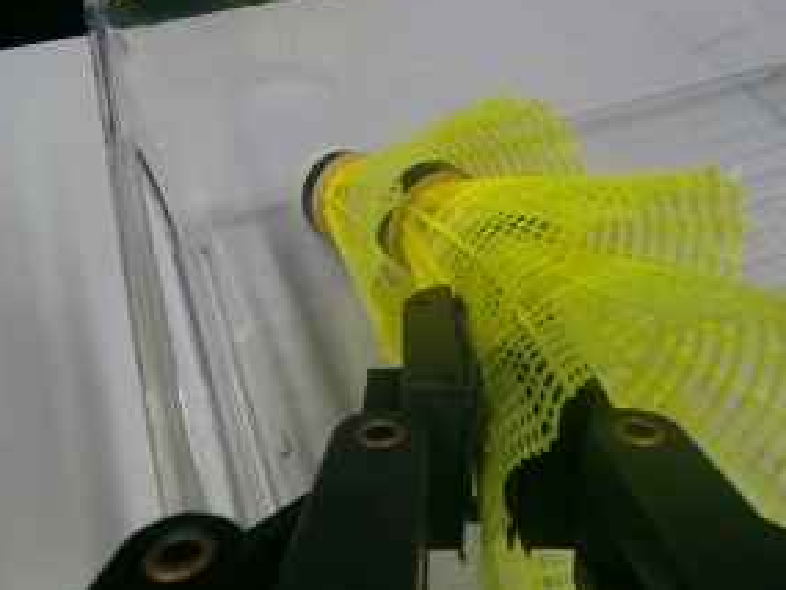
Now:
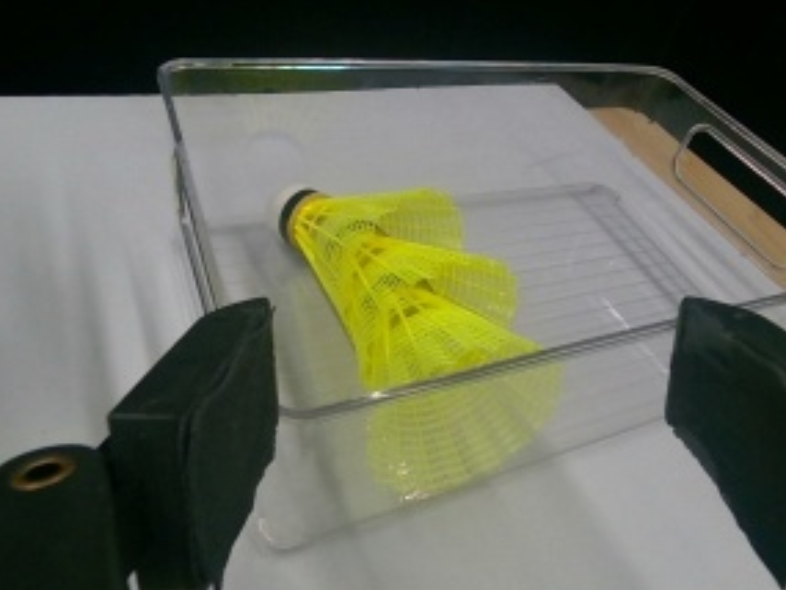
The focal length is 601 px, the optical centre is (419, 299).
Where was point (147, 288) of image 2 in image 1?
[158, 317]
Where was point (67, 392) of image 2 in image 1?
[56, 498]
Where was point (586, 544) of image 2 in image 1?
out of view
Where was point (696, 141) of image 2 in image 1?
out of view
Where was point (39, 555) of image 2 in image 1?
on the gripper
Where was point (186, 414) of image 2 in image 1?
on the gripper
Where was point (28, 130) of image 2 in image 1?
[4, 99]
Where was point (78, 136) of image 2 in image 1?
[66, 98]
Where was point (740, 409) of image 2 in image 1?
on the gripper
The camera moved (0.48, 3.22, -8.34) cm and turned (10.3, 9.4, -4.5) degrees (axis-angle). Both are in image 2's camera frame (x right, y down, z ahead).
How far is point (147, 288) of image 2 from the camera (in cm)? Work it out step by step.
In image 1: (158, 317)
Lens distortion: small
Corrected for the turn = (158, 317) rotated by (-10.3, -9.4, 4.5) degrees = (18, 407)
Parallax in x = 18 - 147 = -129 px
Pixels from centre = 18 - 419 = -401 px
Depth = (focal length * move right - pixels from centre * move ahead) / parallax = (601 * 0.48 - (-401) * (-8.34)) / (-129) = (288.48 - 3344.34) / (-129) = -3055.86 / (-129) = 23.7 cm
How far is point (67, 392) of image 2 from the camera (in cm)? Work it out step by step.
In image 1: (56, 498)
Lens distortion: small
Corrected for the turn = (56, 498) rotated by (-10.3, -9.4, 4.5) degrees = (-159, 623)
Parallax in y = 623 - 392 = 231 px
Pixels from centre = 623 - 299 = 324 px
Depth = (focal length * move down - pixels from centre * move ahead) / parallax = (601 * 3.22 - 324 * (-8.34)) / 231 = (1935.22 - (-2702.16)) / 231 = 4637.38 / 231 = 20.1 cm
